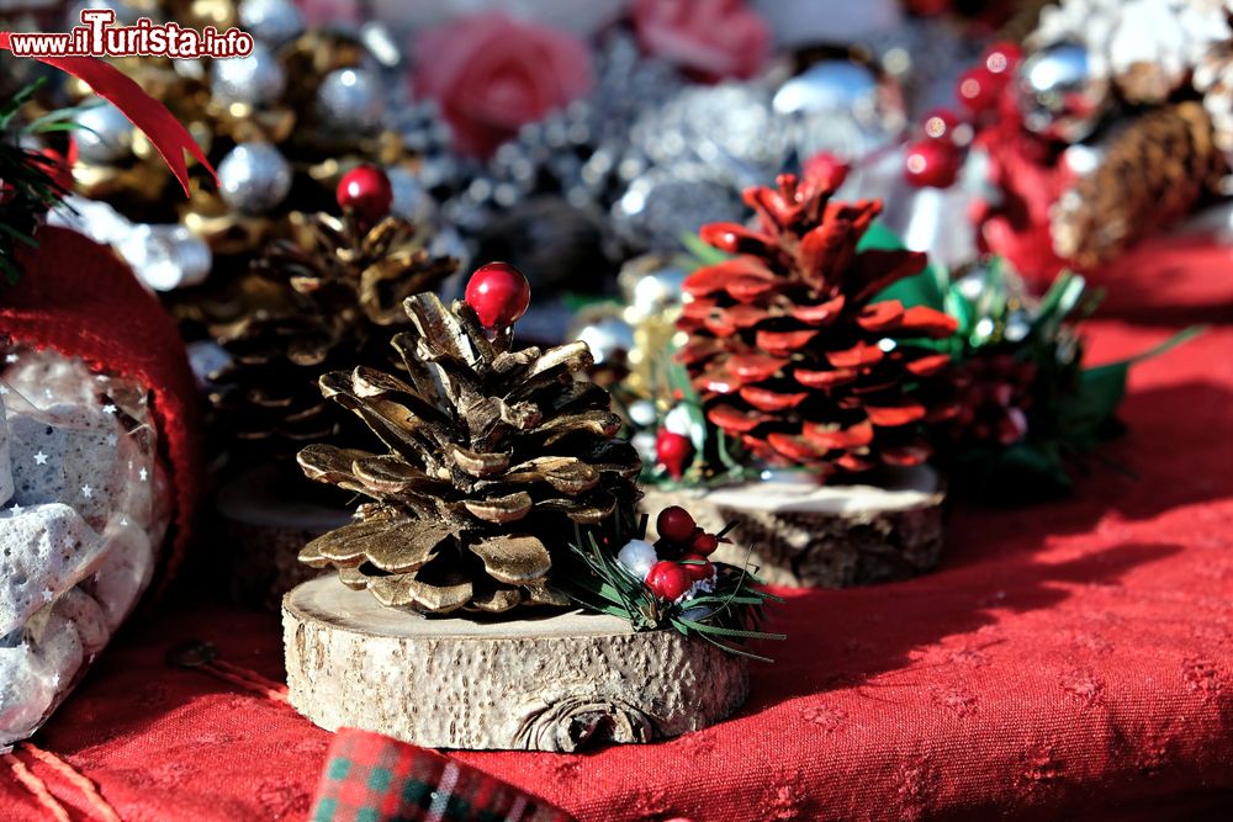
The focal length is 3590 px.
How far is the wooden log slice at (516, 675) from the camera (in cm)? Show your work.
Opposite edges: (281, 637), (744, 701)
True size ≈ 9.1 cm
Size in pixels = √((744 − 281)² + (701 − 637)²) = 467 px
Distance from the camera = focal length × true size / size in pixels = 3590 × 9.1 / 467 = 70.0 cm
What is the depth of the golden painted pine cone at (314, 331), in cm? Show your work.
Opposite edges: (387, 216), (263, 458)
True size ≈ 6.0 cm
Size in pixels = √((387 − 263)² + (458 − 216)²) = 272 px
Distance from the camera = focal length × true size / size in pixels = 3590 × 6.0 / 272 = 79.2 cm
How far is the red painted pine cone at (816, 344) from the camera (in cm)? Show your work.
Opposite edges: (818, 177), (818, 477)
True size ≈ 6.7 cm
Size in pixels = 477 − 177 = 300 px
Distance from the camera = focal length × true size / size in pixels = 3590 × 6.7 / 300 = 80.2 cm
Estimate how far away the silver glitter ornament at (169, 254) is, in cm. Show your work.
Opposite edges: (117, 252), (211, 252)
True size ≈ 2.2 cm
Size in pixels = 211 − 117 = 94 px
Distance from the camera = focal length × true size / size in pixels = 3590 × 2.2 / 94 = 84.0 cm
